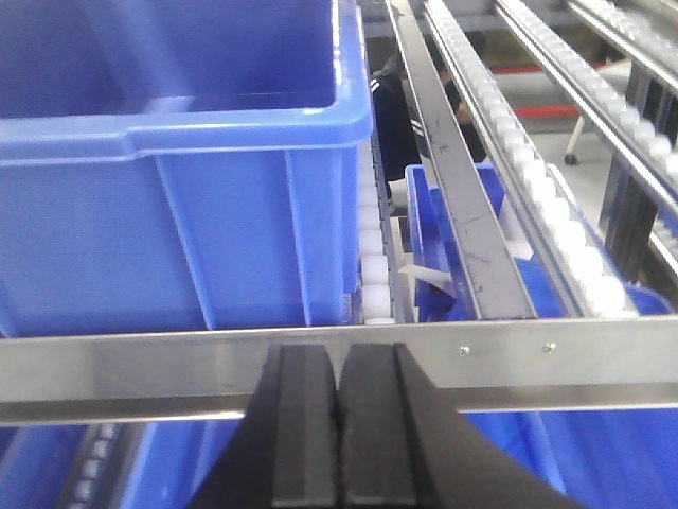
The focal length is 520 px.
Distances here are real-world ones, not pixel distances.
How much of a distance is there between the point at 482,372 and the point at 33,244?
0.303 meters

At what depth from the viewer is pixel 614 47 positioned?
82.2cm

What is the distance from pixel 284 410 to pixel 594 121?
67.7 centimetres

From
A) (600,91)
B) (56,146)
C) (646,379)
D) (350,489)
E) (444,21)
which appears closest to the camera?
(350,489)

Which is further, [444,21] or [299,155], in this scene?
[444,21]

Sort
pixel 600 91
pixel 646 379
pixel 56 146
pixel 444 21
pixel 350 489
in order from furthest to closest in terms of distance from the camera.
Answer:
pixel 444 21 > pixel 600 91 > pixel 646 379 > pixel 56 146 > pixel 350 489

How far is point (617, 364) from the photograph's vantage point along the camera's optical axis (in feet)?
1.205

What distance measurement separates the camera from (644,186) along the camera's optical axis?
55.0 cm

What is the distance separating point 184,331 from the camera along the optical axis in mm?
358

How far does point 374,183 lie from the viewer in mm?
533

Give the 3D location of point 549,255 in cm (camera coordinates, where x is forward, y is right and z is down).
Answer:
(43.5, 17.4, 1.5)

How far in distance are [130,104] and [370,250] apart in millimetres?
444

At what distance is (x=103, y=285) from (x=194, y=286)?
57 mm

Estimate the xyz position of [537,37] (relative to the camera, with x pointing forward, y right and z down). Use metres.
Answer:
(0.837, 0.316, -0.317)

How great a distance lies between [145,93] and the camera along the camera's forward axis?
0.716m

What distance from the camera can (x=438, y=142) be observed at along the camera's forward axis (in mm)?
534

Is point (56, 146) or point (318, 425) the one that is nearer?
point (318, 425)

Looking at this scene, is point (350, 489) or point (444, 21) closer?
point (350, 489)

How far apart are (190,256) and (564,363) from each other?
26.2cm

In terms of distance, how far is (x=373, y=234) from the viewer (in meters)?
0.463

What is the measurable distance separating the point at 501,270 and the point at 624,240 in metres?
0.863

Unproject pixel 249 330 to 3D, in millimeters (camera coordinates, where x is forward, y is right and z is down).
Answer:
(357, -60, 63)

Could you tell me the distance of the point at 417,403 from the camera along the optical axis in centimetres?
9.0
